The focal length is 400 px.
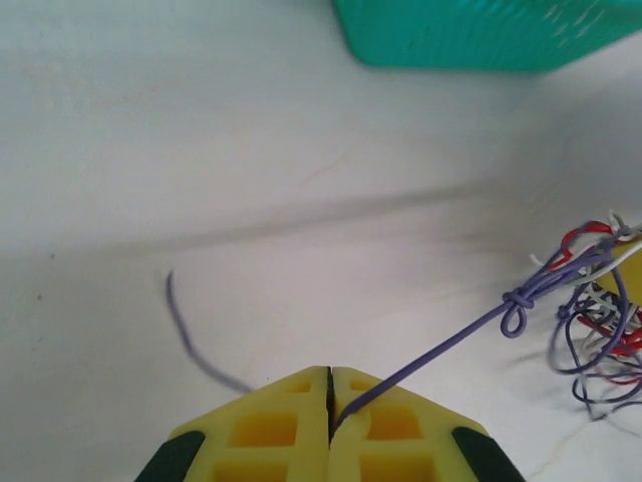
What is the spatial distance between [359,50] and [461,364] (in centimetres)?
18.7

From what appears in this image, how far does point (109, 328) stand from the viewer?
0.15 metres

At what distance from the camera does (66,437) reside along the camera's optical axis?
14.0cm

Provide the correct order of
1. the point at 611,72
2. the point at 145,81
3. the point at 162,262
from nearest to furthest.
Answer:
the point at 162,262 → the point at 145,81 → the point at 611,72

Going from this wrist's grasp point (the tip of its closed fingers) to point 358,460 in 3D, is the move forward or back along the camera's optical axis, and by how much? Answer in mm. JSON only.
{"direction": "back", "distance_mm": 36}

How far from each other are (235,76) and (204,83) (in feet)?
0.06

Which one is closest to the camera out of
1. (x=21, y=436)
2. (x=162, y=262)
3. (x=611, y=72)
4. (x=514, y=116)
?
(x=21, y=436)

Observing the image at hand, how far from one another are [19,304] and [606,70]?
19.09 inches

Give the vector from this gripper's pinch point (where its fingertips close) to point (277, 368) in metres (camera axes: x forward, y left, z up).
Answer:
(0.081, 0.021, -0.022)

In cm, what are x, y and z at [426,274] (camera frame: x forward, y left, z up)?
(22.1, -5.9, -1.9)

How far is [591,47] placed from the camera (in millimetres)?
291

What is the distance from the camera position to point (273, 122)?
0.705 ft

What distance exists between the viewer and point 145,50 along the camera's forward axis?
20.0cm

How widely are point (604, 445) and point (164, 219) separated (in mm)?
275

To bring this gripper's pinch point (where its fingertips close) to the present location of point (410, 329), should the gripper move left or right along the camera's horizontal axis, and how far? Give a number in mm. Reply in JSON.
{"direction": "right", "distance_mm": 45}

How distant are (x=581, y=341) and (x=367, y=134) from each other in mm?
189

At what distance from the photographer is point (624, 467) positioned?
22.9cm

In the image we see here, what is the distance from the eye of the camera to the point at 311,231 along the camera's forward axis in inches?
7.97

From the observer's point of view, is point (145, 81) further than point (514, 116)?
No

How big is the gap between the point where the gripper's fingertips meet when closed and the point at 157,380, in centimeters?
9.4

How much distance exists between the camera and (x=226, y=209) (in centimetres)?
18.9

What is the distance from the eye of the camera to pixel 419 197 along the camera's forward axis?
0.24 metres

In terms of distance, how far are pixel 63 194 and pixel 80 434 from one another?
0.312 ft

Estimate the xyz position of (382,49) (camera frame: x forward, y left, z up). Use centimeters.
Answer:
(22.7, -3.5, 11.0)

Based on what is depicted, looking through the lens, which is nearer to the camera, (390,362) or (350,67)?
(390,362)

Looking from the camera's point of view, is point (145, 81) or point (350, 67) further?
point (350, 67)

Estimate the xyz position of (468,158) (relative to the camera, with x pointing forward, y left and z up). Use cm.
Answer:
(26.4, -9.9, 5.5)
